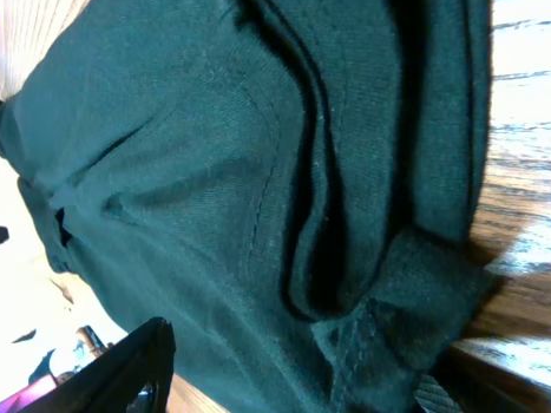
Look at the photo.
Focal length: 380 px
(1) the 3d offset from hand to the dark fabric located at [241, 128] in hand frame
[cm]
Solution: 0.9 centimetres to the left, 4.6 centimetres up, 2.9 centimetres forward
